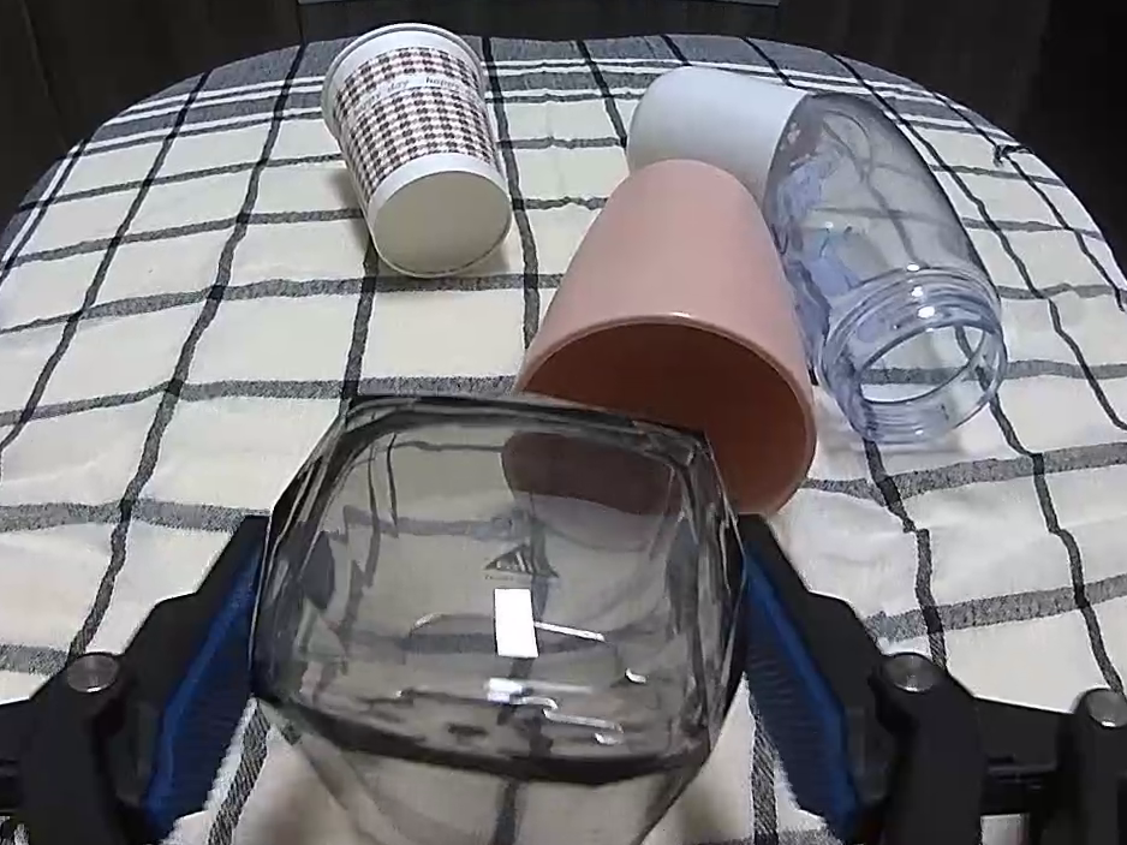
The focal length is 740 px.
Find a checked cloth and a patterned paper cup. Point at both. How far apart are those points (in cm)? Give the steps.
Checked cloth: at (185, 299), depth ≈ 27.0 cm
Patterned paper cup: at (405, 109), depth ≈ 26.3 cm
Offset across the image ≈ 11.2 cm
Depth offset = 27.0 - 26.3 = 0.7 cm
Straight-line distance = sqrt(offset across the image^2 + depth offset^2) = sqrt(11.2^2 + 0.7^2) = 11.2 cm
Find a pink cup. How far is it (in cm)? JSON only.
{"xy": [673, 321], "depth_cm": 15.0}
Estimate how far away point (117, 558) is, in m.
0.184
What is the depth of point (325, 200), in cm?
32.1
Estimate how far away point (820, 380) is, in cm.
22.0
